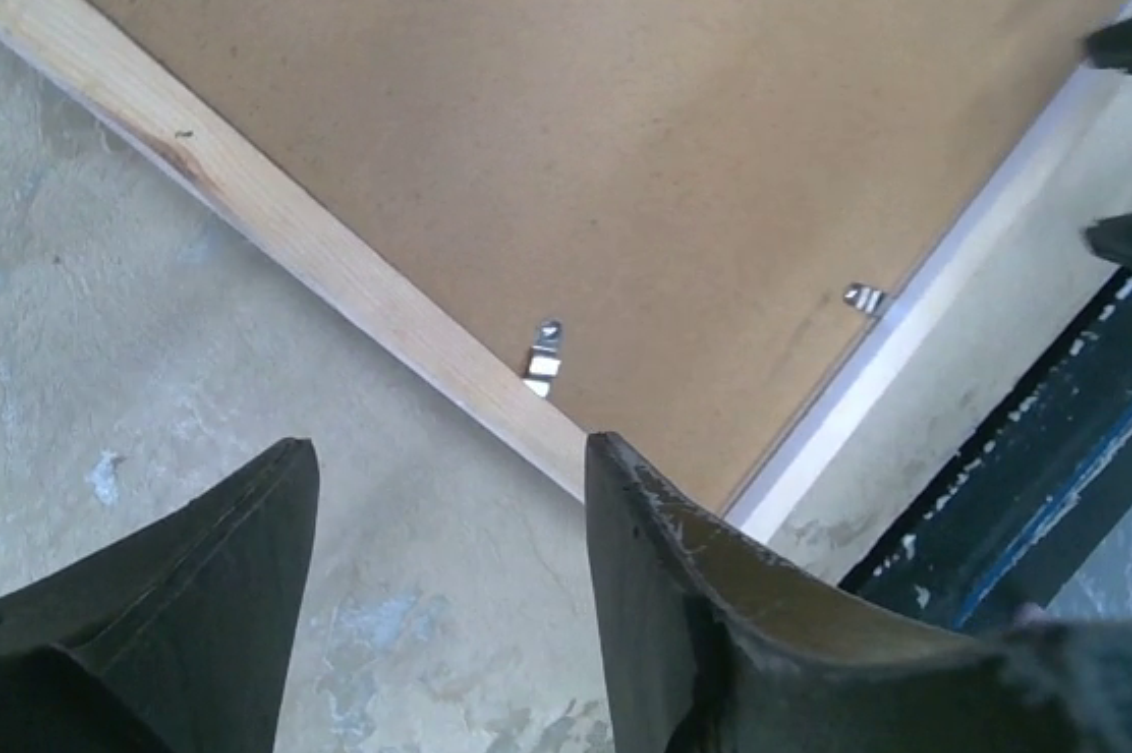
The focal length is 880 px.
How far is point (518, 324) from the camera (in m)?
0.23
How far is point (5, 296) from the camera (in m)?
0.18
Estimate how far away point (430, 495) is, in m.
0.24
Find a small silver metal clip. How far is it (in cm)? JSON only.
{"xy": [546, 342], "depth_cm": 23.2}
